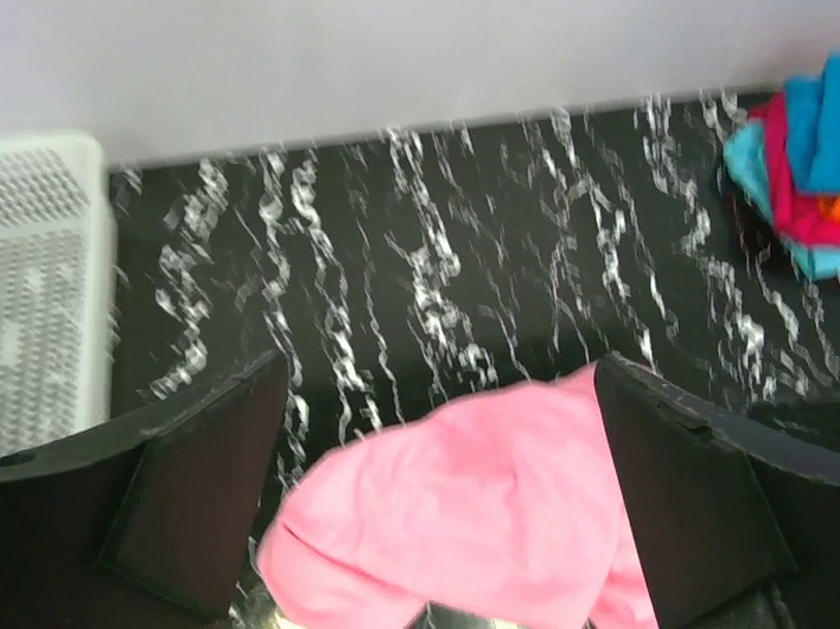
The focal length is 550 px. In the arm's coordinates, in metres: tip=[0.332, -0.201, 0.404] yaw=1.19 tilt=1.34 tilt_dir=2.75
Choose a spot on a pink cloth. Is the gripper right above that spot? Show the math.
Pink cloth: at (481, 510)
Where the gripper would land: (411, 508)
Error right in the image ≈ 0.060 m
Error up in the image ≈ 0.000 m
Image right, in the arm's axes = (cos(yaw), sin(yaw)) = (cos(1.19), sin(1.19)) = (0.372, 0.928)
Image up, in the arm's axes = (-sin(yaw), cos(yaw)) = (-0.928, 0.372)
Move = error right · image right + error up · image up = 0.060 · (0.372, 0.928) + 0.000 · (-0.928, 0.372) = (0.022, 0.056) m
Target = tip + move = (0.332, -0.201) + (0.022, 0.056) = (0.354, -0.145) m
Distance to move = √(0.022² + 0.056²) = 0.060 m
Lined up (within 0.02 m)? 0.060 ≥ 0.02, so no
